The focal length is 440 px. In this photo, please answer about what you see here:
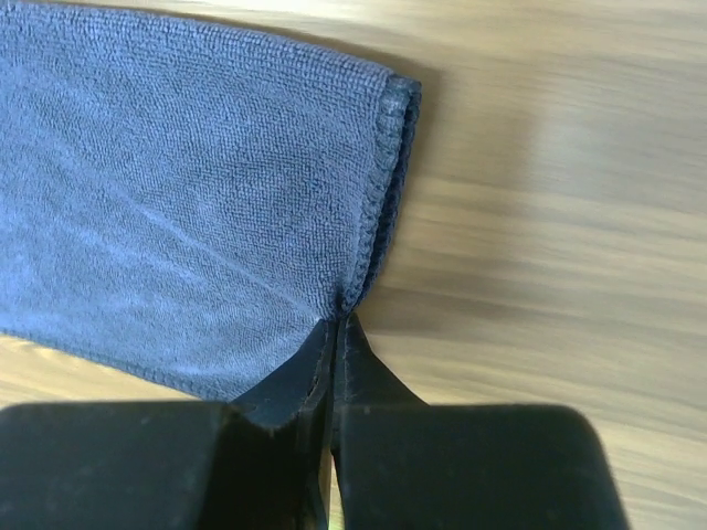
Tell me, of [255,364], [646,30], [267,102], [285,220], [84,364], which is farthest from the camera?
[84,364]

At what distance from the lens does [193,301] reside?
15.8 centimetres

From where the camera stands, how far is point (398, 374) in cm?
15.9

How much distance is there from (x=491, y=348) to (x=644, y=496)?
10.4cm

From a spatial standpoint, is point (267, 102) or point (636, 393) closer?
point (267, 102)

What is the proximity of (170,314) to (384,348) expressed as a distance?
3.24 inches

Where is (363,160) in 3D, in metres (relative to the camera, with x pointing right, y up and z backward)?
(0.002, 0.026, -0.106)

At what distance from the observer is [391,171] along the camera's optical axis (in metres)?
0.10

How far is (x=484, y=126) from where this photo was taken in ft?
0.32

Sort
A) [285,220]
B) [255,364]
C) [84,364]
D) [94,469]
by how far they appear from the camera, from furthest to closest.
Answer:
[84,364], [255,364], [285,220], [94,469]

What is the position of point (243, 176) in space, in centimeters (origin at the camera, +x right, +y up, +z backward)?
(-3.1, 2.6, -12.1)

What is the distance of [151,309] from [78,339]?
53mm

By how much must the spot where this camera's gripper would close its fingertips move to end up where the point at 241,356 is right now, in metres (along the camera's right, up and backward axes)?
(-0.039, -0.014, -0.018)

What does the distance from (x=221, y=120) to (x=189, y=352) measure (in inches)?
3.98

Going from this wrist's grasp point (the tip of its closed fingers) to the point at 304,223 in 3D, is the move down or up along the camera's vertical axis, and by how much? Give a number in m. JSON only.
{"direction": "up", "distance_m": 0.032}

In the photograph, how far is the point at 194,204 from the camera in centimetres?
13.2

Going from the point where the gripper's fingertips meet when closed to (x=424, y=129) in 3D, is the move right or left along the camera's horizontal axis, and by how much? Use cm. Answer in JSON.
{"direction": "right", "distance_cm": 2.1}

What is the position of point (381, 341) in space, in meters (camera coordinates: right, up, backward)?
(0.009, -0.025, -0.150)

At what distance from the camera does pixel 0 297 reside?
7.35 inches

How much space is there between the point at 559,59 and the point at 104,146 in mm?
122

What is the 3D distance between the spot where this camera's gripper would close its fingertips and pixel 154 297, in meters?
0.07

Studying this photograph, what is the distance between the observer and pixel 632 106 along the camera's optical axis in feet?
0.29

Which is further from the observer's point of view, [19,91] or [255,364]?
[255,364]

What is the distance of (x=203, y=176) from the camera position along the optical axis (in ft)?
0.41

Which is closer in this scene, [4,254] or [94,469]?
[94,469]

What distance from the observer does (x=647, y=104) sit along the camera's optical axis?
87 mm

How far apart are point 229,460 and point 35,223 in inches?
6.46
